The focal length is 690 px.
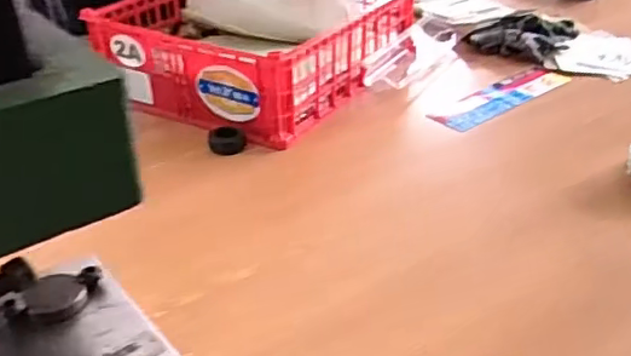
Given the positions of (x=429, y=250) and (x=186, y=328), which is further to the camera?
(x=429, y=250)

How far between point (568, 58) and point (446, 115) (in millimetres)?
278

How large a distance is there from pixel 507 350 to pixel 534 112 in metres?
0.494

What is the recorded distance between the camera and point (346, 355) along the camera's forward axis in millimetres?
630

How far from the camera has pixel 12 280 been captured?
25.5 cm

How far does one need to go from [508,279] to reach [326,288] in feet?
0.627

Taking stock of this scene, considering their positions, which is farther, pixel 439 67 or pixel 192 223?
pixel 439 67

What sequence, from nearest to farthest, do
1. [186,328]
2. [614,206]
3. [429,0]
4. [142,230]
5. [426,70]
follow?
[186,328] < [142,230] < [614,206] < [426,70] < [429,0]

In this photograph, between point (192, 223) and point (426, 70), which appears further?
point (426, 70)

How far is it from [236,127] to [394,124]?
0.792 ft

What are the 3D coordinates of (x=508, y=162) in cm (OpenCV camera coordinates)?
(26.1, -2.1, 92.4)

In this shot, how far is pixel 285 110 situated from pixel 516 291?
412mm

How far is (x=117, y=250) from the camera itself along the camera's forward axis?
69.6cm

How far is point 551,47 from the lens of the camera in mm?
1166

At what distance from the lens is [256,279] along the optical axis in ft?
2.324

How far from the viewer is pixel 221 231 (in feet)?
2.486

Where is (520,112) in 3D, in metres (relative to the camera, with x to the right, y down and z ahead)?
(0.308, -0.099, 1.024)

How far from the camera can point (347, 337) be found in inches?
25.49

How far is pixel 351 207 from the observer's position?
827 mm

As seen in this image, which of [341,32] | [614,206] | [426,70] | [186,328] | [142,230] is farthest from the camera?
[426,70]

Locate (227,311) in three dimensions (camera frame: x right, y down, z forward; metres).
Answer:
(-0.084, 0.128, 0.669)

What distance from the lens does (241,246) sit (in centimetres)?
74.2

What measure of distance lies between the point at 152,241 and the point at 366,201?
0.262 metres
